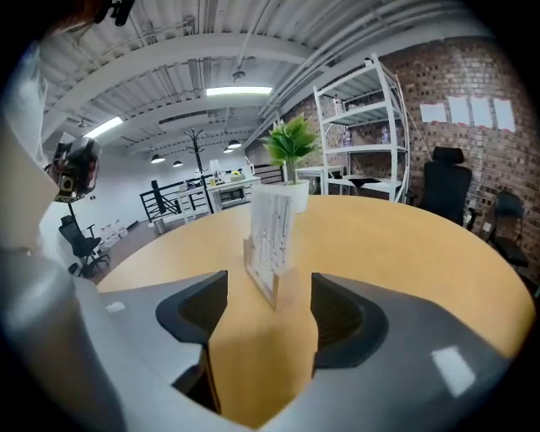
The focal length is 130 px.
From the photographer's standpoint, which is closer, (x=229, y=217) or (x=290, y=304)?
(x=290, y=304)

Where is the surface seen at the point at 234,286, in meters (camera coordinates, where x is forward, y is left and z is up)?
(0.182, 0.056, -0.120)

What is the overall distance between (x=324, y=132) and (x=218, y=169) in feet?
5.477

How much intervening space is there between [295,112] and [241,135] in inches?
116.59

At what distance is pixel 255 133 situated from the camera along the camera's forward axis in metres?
4.722

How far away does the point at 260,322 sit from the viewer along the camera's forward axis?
12.3 cm

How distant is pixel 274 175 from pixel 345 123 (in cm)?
284.8

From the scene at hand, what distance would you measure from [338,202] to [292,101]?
3.644 metres

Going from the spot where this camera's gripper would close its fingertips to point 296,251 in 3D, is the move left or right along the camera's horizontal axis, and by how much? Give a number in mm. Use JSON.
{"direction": "right", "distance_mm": 61}

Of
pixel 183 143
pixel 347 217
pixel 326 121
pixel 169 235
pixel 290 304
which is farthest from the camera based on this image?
pixel 183 143

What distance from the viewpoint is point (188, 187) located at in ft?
7.879

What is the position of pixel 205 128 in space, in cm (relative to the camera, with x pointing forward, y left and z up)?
(391.3, 235.6, 305.7)

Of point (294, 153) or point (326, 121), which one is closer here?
point (294, 153)

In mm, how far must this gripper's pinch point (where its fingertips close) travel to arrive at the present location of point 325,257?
153

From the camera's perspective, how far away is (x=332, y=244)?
0.795 ft

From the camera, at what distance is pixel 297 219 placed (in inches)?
14.83

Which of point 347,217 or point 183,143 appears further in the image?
point 183,143

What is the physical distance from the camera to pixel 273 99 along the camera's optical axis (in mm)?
2717

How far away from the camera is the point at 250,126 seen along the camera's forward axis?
15.016 ft

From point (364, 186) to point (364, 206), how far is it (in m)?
1.188

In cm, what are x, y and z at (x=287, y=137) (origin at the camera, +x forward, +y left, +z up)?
(34.3, -5.3, 22.0)

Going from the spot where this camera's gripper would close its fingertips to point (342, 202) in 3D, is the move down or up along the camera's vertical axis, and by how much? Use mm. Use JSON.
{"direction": "up", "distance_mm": 86}

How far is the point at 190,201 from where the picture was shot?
9.700 ft

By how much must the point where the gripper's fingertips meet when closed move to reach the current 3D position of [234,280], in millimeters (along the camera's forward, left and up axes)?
(88, 52, -63)

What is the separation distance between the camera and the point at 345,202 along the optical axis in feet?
1.493

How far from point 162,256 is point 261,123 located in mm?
5588

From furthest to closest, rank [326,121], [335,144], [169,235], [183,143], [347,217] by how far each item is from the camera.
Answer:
1. [183,143]
2. [335,144]
3. [326,121]
4. [169,235]
5. [347,217]
